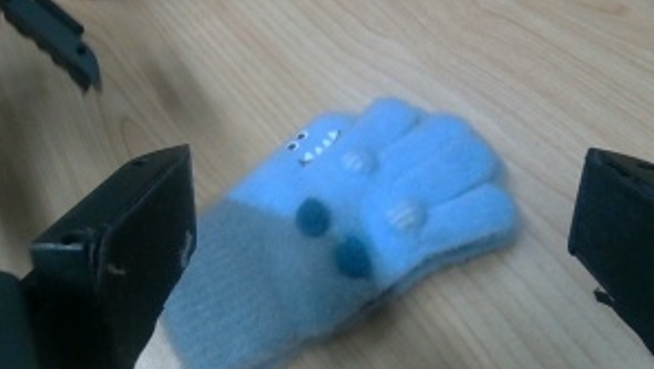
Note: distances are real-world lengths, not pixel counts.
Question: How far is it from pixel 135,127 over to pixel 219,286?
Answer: About 11.2 centimetres, straight-line.

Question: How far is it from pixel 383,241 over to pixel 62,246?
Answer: About 12.2 centimetres, straight-line.

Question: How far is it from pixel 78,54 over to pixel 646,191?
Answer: About 16.6 centimetres, straight-line.

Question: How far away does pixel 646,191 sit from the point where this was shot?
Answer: I'd estimate 7.6 centimetres.

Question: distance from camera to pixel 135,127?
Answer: Approximately 23.6 centimetres.

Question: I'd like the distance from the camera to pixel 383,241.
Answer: Somewhere near 17.2 centimetres.

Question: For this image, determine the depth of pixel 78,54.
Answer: That's 16.1 centimetres.

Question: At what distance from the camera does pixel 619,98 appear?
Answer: Around 20.2 centimetres.

